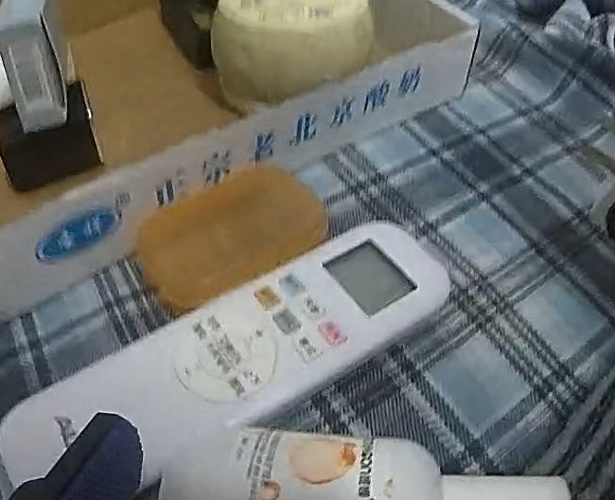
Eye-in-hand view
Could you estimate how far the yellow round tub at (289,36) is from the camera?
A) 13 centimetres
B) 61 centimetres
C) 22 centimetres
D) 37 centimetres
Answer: C
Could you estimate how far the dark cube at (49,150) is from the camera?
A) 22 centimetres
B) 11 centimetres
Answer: A
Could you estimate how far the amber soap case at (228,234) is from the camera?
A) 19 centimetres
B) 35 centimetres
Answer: A
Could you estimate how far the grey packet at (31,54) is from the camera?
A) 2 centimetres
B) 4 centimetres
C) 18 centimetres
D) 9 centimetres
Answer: C
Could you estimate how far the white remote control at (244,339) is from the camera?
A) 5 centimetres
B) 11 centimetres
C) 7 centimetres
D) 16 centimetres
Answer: D
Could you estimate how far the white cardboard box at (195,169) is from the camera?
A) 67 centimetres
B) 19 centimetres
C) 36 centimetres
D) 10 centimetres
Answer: B
